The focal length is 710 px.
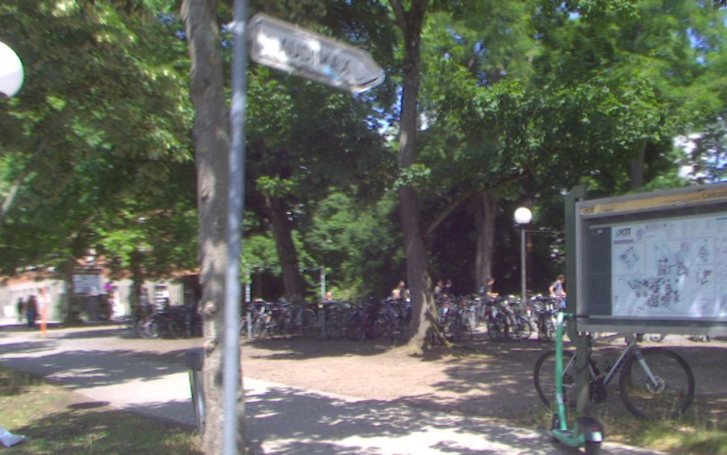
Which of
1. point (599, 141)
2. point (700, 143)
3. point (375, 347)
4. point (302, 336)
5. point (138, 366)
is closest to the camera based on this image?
point (599, 141)

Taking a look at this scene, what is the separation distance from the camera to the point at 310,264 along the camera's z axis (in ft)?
157

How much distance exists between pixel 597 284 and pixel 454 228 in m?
28.0

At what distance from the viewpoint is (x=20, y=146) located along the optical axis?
46.3 feet

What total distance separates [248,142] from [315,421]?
16.7 ft

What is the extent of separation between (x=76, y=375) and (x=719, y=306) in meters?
11.3

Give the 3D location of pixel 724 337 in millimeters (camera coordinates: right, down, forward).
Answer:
(2969, 865, 5574)

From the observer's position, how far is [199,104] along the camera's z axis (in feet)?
13.1

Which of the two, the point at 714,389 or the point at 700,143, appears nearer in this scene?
the point at 714,389

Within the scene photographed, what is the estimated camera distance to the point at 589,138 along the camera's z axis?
41.4 ft

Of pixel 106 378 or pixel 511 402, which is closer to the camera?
pixel 511 402

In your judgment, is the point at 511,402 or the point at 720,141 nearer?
the point at 511,402

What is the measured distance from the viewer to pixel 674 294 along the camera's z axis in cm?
607

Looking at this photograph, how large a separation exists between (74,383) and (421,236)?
6.77m

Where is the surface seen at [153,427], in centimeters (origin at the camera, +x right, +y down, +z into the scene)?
(-224, 207, 759)

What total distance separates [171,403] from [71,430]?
1.76 meters

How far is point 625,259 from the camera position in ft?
21.2

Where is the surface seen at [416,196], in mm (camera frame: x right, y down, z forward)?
(1095, -590, 14348)

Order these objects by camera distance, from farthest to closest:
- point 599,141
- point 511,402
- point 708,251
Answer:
point 599,141 → point 511,402 → point 708,251

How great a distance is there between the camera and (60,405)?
9.51 metres

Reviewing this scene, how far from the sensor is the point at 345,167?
1300 cm

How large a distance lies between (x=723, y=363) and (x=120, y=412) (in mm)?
9574

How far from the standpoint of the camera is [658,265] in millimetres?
6202
